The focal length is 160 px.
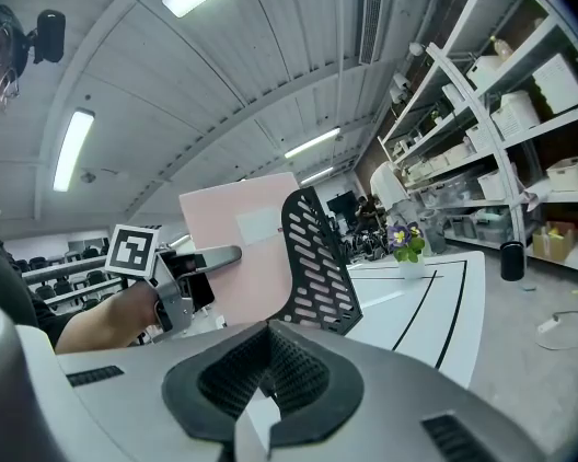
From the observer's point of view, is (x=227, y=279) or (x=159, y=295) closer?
(x=159, y=295)

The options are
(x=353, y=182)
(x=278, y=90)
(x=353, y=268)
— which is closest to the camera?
(x=353, y=268)

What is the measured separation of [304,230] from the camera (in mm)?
313

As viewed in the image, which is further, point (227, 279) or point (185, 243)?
point (185, 243)

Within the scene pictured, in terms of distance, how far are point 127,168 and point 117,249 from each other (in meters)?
3.036

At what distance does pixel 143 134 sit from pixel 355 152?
5.884 meters

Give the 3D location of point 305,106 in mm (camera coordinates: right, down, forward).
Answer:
(354, -2236, 2618)

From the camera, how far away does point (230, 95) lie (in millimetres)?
1771

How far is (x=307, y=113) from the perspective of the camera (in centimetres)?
282.1

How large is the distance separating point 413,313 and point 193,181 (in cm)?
408.3

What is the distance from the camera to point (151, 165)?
84.17 inches

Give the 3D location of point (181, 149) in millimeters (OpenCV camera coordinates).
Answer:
(-1732, -1378, 2230)

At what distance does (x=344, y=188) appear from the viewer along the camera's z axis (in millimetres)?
6126

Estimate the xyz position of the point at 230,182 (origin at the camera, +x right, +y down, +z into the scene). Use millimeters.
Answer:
(-1601, -1373, 4309)

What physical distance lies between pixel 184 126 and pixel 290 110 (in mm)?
1775

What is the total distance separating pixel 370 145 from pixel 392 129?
2.697m

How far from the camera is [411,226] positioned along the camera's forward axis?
38.6cm

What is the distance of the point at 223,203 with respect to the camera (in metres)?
0.269

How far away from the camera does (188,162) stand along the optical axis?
237.3 cm

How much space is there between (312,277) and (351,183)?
6.476 metres

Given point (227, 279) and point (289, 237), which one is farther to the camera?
point (289, 237)

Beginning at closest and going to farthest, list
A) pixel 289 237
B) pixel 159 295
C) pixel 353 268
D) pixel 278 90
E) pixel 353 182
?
pixel 159 295 < pixel 289 237 < pixel 353 268 < pixel 278 90 < pixel 353 182

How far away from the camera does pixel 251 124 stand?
2519mm
